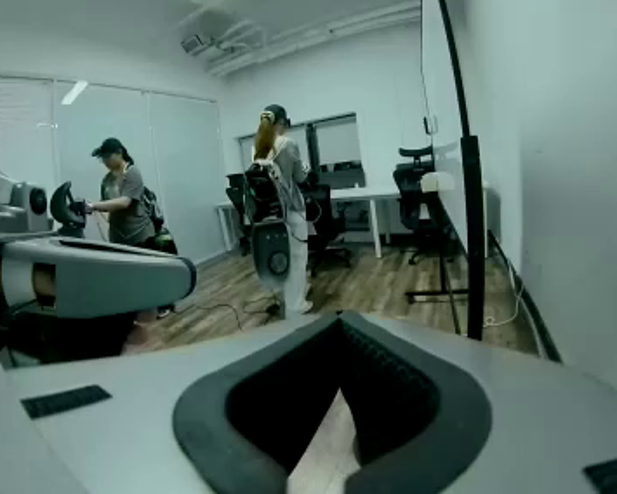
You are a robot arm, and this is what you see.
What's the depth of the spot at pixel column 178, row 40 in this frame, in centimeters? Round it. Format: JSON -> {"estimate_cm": 329}
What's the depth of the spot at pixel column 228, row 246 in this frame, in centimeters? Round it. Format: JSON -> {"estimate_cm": 465}
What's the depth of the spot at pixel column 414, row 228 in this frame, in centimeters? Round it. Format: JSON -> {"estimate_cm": 272}
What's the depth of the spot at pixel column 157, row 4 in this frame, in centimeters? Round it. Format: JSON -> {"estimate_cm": 260}
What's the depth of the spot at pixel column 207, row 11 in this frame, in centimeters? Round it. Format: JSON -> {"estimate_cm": 294}
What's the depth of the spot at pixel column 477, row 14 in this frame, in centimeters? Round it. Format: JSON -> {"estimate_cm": 175}
